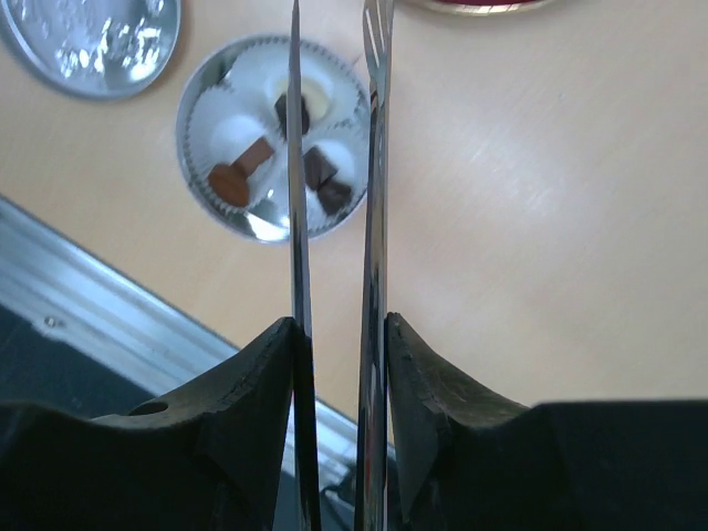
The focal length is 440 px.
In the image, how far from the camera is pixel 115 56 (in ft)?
1.047

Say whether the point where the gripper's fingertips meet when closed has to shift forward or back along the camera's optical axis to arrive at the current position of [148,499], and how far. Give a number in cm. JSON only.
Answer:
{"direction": "back", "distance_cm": 10.1}

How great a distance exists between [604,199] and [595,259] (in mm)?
52

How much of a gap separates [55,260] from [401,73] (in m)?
0.329

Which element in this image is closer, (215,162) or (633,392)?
(215,162)

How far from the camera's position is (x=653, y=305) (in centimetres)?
38.7

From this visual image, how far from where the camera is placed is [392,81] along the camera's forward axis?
328 mm

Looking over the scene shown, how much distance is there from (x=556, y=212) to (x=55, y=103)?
40.7 centimetres

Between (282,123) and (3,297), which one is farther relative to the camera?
(3,297)

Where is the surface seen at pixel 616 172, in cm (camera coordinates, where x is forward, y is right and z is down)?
(34.7, 20.9, -7.8)

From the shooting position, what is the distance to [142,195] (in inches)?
14.08

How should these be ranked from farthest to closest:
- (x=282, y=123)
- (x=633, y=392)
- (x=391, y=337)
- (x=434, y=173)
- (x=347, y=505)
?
(x=347, y=505), (x=633, y=392), (x=434, y=173), (x=282, y=123), (x=391, y=337)

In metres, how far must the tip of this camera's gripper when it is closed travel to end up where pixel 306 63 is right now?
0.214

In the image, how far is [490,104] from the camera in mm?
331

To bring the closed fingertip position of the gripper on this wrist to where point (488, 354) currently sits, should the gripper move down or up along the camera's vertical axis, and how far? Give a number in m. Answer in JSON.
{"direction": "down", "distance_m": 0.061}

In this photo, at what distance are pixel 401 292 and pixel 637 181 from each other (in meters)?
0.212

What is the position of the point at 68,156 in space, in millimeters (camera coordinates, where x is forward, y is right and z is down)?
(347, -231, -90)

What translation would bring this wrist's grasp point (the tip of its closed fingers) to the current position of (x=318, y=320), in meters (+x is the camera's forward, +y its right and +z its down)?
(0.246, -0.029, 0.027)

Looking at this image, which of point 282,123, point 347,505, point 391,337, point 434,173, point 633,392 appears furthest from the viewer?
point 347,505

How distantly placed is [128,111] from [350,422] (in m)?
0.335

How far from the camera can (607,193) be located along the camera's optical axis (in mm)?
353

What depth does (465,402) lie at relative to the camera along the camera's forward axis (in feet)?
0.247

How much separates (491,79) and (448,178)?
0.260ft

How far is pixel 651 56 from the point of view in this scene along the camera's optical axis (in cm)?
31.8

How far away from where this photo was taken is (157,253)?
1.231 feet

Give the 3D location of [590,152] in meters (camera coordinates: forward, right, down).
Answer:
(0.342, 0.185, -0.092)

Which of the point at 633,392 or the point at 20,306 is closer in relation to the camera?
the point at 20,306
